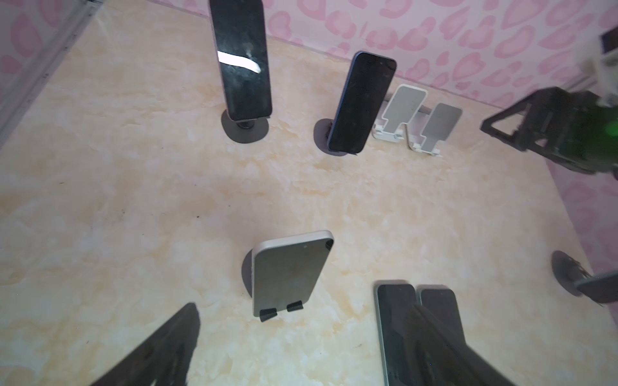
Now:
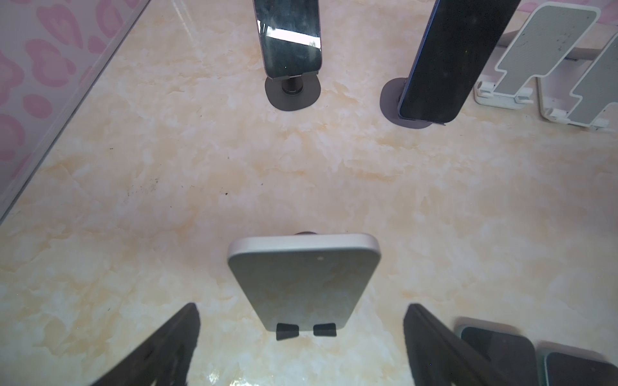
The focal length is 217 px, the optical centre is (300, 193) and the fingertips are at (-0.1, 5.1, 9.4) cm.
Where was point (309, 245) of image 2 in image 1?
[298, 241]
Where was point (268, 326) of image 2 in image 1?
[255, 313]
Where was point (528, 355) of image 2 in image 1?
[412, 294]
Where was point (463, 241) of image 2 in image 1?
[373, 231]
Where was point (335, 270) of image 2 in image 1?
[306, 259]
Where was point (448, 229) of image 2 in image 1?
[364, 224]
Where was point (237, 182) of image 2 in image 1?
[206, 205]
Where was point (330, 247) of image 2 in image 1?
[310, 240]
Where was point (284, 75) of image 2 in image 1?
[245, 118]
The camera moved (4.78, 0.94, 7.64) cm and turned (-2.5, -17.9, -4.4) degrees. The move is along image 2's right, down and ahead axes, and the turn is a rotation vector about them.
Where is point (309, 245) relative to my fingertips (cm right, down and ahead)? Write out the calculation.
Same point in image 1: (298, 241)
Lens distortion: small
Without the rotation = (298, 241) rotated by (2.5, 17.9, 4.4) degrees = (364, 235)
Parallax in x = 364 - 309 = 55 px
Pixels from centre = 364 - 300 = 64 px
Depth = (focal length * move right - pixels from centre * move ahead) / parallax = (217 * 4.78 - 64 * 7.64) / 55 = (1037.26 - 488.96) / 55 = 548.3 / 55 = 10.0 cm
Right of the camera = (x - centre x) * depth / focal length = (309 - 300) * 10.0 / 217 = 0.4 cm
Down from the camera = (y - centre y) * depth / focal length = (245 - 193) * 10.0 / 217 = 2.4 cm
From the fingertips = (right, down, depth) - fingertips = (0.4, 2.4, 10.0) - (-0.1, 5.1, 9.4) = (0.5, -2.7, 0.6) cm
Between the fingers? no
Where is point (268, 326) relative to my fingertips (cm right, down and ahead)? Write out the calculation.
Same point in image 1: (255, 313)
Lens distortion: small
Without the rotation = (255, 313) rotated by (2.5, 17.9, 4.4) degrees = (315, 297)
Parallax in x = 315 - 268 = 47 px
Pixels from centre = 315 - 300 = 15 px
Depth = (focal length * move right - pixels from centre * move ahead) / parallax = (217 * 4.78 - 15 * 7.64) / 47 = (1037.26 - 114.6) / 47 = 922.66 / 47 = 19.6 cm
Right of the camera ≈ -2.9 cm
Down from the camera ≈ 11.2 cm
From the fingertips = (right, down, depth) - fingertips = (-2.9, 11.2, 19.6) - (-0.1, 5.1, 9.4) = (-2.8, 6.1, 10.2) cm
Between the fingers? no
